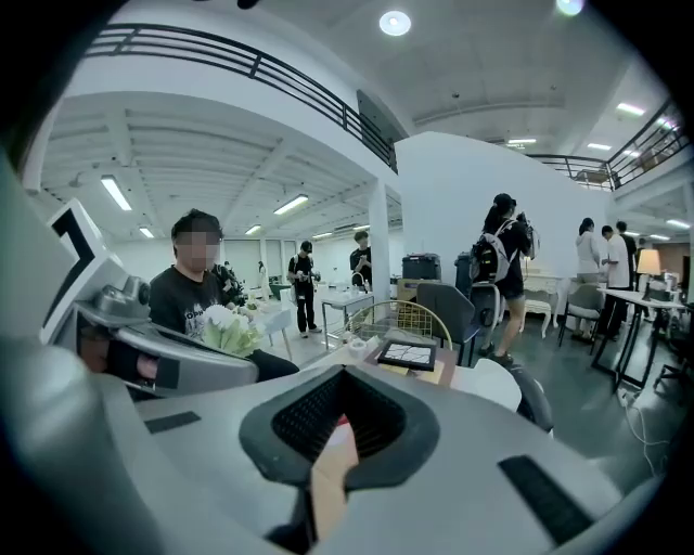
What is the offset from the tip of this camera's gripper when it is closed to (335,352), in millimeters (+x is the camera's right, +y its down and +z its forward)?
(-33, 196, 439)

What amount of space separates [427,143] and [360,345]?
3832 millimetres

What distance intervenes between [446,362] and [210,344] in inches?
21.34

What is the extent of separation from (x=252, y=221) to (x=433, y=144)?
187.73 inches

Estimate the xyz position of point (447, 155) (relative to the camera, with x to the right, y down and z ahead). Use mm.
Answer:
(1843, -2322, 2283)

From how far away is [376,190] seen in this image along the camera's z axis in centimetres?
251.8

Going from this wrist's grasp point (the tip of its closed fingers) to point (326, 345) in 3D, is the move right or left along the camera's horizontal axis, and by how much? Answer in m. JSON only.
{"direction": "left", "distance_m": 0.288}

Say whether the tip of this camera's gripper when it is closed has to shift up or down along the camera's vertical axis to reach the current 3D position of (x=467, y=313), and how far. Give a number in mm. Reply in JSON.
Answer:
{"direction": "down", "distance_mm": 144}

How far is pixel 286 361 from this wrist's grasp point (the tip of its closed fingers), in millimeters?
718

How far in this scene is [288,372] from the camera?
2.078ft

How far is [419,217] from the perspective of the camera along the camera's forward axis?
2801mm

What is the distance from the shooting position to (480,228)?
7.036ft

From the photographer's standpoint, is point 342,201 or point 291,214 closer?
point 342,201

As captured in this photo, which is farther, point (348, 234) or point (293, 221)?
point (348, 234)

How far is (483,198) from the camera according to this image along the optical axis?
205.7 cm

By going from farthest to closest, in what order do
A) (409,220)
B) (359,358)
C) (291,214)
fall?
(291,214), (409,220), (359,358)

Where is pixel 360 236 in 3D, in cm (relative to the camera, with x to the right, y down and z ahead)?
(22.2, -73.5, 261.6)

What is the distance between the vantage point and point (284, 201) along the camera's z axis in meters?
3.284

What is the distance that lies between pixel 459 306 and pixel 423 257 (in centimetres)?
157.9

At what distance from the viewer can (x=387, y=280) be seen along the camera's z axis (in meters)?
2.620

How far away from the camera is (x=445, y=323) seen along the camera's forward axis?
97.0 cm

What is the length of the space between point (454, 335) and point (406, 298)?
4.497 ft

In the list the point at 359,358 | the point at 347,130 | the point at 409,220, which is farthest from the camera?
the point at 409,220

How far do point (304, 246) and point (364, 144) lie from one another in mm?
2178

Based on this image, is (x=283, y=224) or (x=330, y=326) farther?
(x=283, y=224)

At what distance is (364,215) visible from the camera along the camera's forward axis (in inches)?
186.64

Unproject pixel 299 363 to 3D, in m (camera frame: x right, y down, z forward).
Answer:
(-0.596, 1.039, 1.905)
